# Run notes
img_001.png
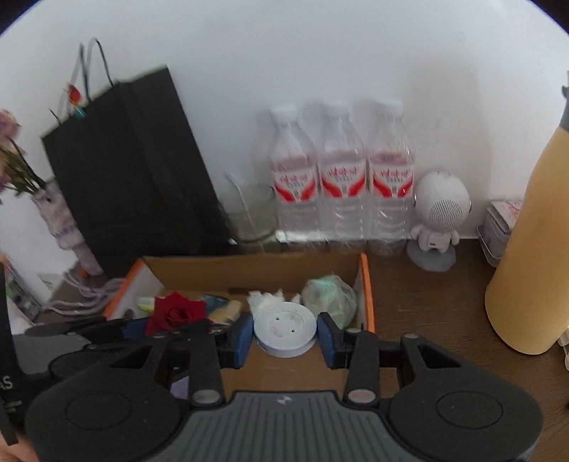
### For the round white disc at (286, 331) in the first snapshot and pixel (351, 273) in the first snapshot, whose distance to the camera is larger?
pixel (351, 273) in the first snapshot

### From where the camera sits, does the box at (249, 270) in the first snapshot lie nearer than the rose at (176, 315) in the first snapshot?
no

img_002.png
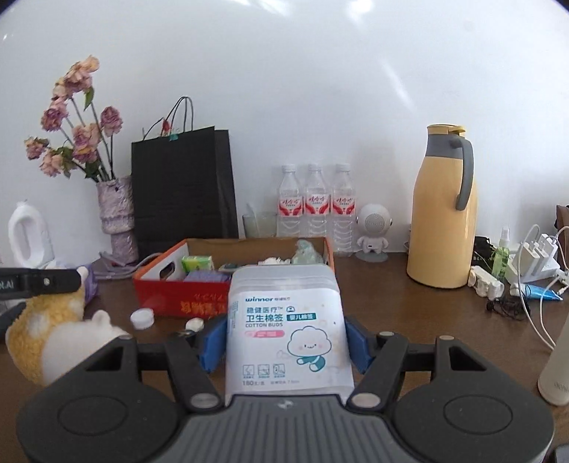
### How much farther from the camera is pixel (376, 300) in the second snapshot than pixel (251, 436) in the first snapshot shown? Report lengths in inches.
16.0 inches

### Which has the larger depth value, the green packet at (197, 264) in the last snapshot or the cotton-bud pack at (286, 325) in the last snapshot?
the green packet

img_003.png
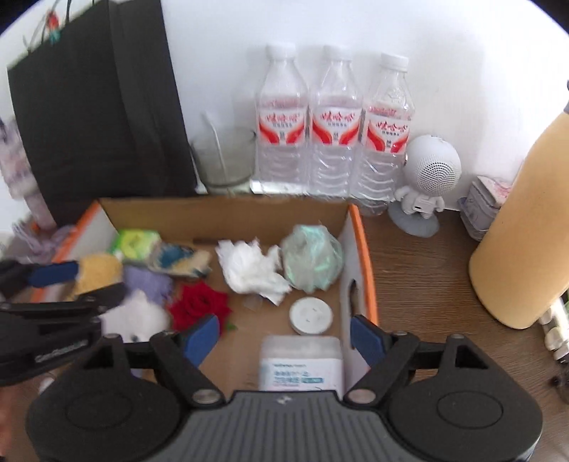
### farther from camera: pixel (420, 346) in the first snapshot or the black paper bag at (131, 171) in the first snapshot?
the black paper bag at (131, 171) in the first snapshot

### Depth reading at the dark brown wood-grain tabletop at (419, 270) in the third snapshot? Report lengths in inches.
11.9 inches

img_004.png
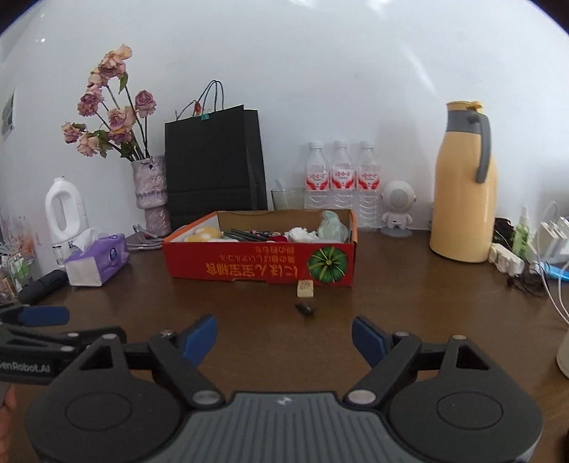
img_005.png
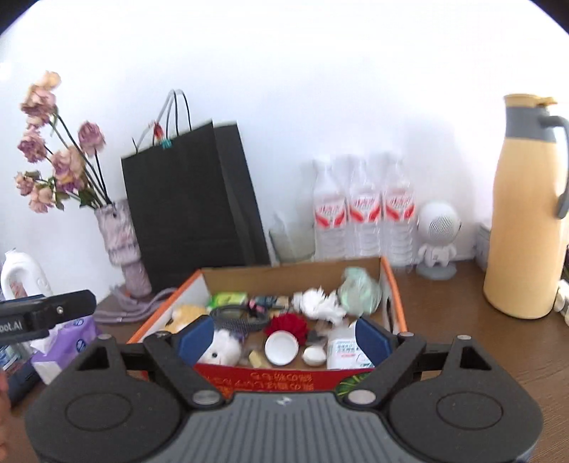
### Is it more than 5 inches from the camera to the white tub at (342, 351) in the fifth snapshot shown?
yes

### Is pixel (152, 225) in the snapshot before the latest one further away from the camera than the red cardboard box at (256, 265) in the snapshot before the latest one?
yes

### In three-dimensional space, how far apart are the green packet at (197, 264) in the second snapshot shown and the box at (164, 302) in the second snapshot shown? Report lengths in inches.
6.0 inches

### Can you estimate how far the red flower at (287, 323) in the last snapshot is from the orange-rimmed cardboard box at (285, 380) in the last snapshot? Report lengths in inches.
4.8 inches

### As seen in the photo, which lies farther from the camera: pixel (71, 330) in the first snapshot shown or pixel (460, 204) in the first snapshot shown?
pixel (460, 204) in the first snapshot shown

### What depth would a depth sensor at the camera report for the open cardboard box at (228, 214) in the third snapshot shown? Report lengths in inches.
11.4 inches

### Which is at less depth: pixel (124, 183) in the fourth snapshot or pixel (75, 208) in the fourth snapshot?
pixel (75, 208) in the fourth snapshot

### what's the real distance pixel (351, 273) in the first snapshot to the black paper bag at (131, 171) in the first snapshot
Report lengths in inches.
11.9 inches

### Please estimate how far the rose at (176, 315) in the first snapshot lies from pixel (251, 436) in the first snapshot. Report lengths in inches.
8.3 inches

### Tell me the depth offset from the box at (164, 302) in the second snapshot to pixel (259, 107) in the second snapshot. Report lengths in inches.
9.4 inches

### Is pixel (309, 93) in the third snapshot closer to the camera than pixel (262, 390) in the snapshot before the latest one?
no

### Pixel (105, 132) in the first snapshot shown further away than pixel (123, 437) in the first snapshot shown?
yes

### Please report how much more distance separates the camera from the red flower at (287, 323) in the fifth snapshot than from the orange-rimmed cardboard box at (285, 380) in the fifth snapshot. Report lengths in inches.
4.7 inches

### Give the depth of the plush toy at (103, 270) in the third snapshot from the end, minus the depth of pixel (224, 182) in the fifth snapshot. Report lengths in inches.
-6.6 inches

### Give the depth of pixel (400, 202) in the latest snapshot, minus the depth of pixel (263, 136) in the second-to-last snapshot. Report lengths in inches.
-9.7 inches

